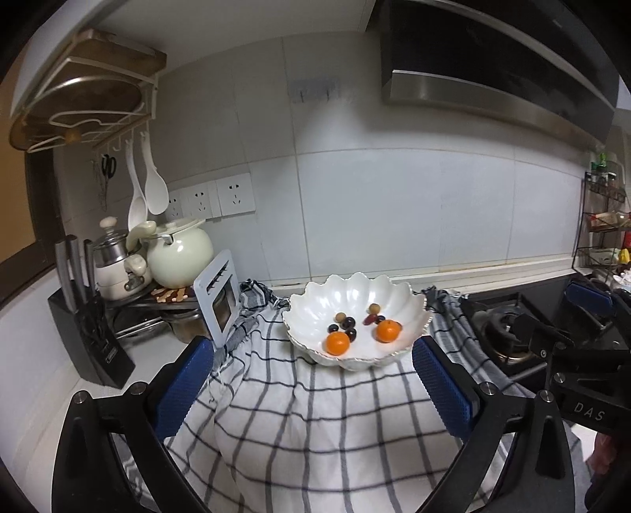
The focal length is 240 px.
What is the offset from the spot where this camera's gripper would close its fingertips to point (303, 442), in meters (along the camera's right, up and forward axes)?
(-0.012, -0.206, 0.141)

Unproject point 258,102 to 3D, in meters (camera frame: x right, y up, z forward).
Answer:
(-0.120, 0.364, 0.436)

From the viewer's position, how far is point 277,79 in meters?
0.411

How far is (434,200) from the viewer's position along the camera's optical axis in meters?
0.512

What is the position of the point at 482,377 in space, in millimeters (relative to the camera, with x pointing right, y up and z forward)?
(275, -178, 291)

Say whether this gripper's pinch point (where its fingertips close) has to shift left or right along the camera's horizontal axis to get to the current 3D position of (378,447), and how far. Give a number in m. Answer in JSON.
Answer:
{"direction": "right", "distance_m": 0.089}

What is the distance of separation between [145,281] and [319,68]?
0.625 metres

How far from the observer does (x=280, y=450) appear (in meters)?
0.263

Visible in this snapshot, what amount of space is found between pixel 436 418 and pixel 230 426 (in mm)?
309

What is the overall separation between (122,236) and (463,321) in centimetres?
76.1

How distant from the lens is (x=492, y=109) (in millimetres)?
321

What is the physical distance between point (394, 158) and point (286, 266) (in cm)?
36.6

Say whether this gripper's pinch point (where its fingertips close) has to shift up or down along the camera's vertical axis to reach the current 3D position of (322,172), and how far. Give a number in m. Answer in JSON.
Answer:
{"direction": "up", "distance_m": 0.243}

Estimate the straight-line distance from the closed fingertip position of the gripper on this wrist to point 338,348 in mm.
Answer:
305

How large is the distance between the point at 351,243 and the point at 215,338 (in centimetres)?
37.0

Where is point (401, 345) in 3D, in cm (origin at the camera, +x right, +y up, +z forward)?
(16.3, -14.3, 40.9)

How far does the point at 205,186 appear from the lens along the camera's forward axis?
1.686 feet

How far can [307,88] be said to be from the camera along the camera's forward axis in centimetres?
42.0

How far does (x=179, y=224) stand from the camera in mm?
453

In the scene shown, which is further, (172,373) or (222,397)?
(222,397)

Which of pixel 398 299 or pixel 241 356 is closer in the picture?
pixel 241 356

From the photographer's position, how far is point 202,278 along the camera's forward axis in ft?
1.340

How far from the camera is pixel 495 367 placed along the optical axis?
0.280 metres

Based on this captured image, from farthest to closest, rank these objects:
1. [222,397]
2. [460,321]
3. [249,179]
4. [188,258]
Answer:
[249,179], [188,258], [460,321], [222,397]

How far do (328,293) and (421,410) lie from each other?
335 millimetres

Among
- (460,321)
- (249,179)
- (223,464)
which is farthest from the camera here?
(249,179)

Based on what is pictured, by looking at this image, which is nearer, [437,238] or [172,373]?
[172,373]
